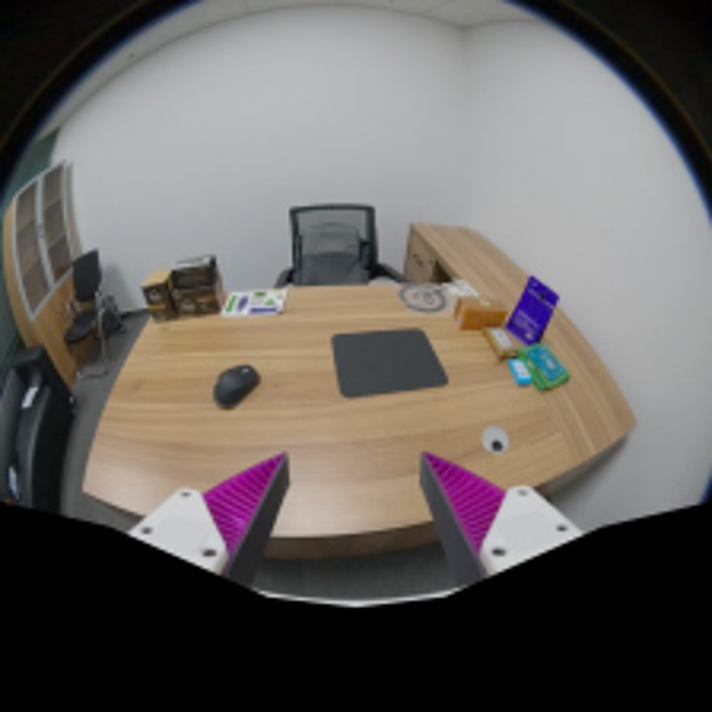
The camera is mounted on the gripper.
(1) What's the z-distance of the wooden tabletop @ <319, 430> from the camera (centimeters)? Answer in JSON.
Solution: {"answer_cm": 52.5}
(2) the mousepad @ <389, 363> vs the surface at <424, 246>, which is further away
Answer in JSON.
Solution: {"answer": "surface at <424, 246>"}
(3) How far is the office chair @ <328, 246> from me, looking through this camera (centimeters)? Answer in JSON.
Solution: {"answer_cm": 118.7}
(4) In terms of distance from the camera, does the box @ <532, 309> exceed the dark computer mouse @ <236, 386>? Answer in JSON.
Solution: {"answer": true}
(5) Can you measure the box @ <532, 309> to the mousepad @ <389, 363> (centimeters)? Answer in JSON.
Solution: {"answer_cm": 48.4}
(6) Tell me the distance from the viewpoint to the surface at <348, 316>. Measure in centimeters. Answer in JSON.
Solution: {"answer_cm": 79.5}
